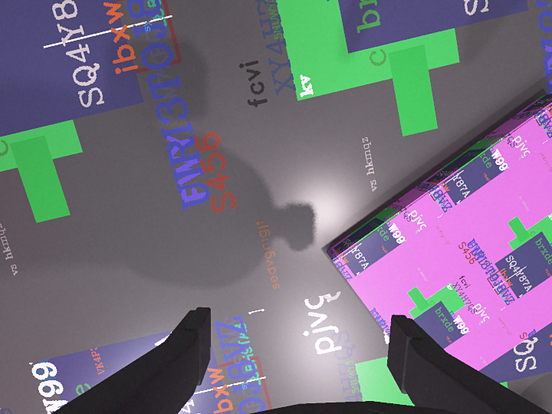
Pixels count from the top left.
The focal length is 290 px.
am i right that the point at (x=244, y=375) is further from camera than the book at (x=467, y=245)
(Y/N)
Y

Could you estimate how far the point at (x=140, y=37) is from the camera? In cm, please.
21.1 centimeters

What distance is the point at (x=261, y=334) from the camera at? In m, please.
0.240 meters

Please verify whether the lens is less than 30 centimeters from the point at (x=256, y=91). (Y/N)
Y

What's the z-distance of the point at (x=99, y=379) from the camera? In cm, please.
24.2 centimeters

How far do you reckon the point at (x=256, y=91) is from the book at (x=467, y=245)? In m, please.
0.188 meters

